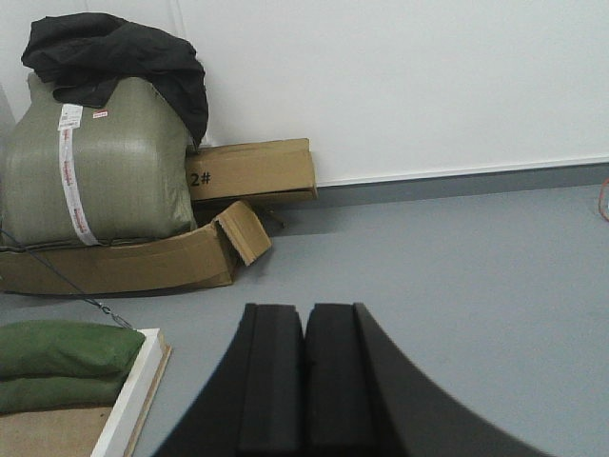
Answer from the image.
Which of these is closer to the viewer: pixel x=369, y=175 or pixel x=503, y=246? Tell me briefly.
Pixel x=503, y=246.

which of pixel x=271, y=316 and pixel x=408, y=260 does the camera see from farther away
Tell me briefly.
Pixel x=408, y=260, by depth.

Can you tell how far pixel x=254, y=109 is from the camera? Tell me briefly.
1.96 meters.

Compute the depth of pixel x=468, y=241 in camera coordinates. Tell me briefly.
1.78 meters from the camera.

Pixel x=581, y=145 is how far from the camera? Tell me briefly.
Pixel x=581, y=145 sits about 1.98 meters away.

